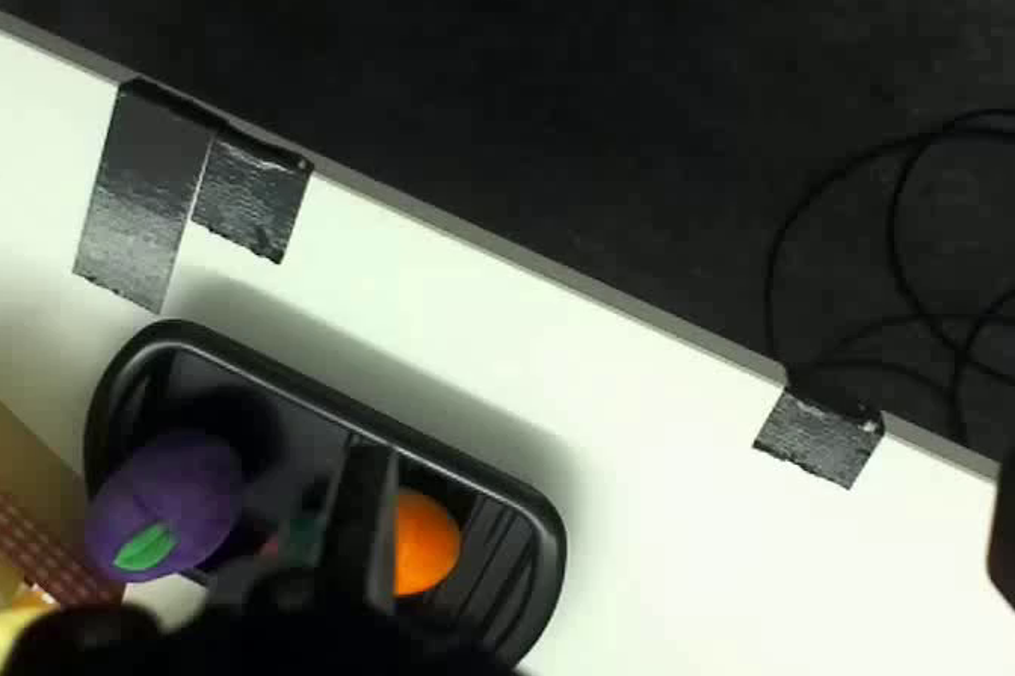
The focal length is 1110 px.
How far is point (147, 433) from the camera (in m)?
0.601
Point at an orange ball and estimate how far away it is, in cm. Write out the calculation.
Pixel: (428, 528)
Opposite edges: (428, 497), (428, 589)
Apparent size = 589 - 497 = 92 px
Actual size: about 4.6 cm
Distance from the camera = focal length * actual size / apparent size = 1110 * 4.6 / 92 = 55.5 cm
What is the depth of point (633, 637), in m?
0.586
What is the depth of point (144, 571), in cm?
53.2
